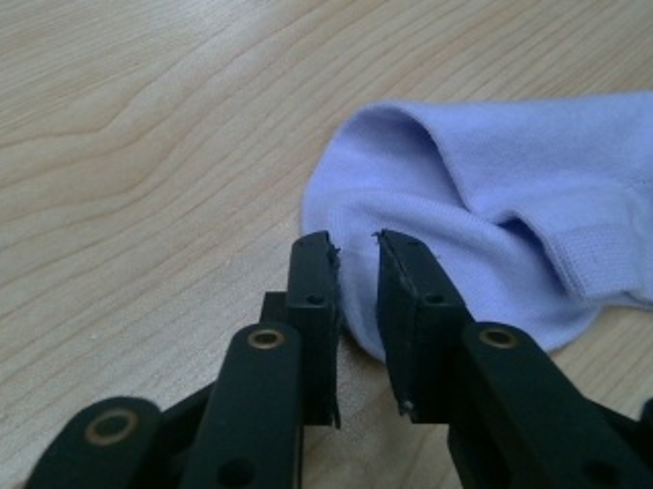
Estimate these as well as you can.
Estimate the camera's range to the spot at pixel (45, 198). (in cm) 11.8 cm.
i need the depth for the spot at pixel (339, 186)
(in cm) 11.3 cm.
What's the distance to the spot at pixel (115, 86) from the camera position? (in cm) 13.8 cm.
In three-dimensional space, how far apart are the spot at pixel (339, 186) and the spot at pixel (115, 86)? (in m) 0.083 m.
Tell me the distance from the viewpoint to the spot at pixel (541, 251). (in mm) 100 mm.
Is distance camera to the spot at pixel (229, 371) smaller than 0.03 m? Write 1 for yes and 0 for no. 0
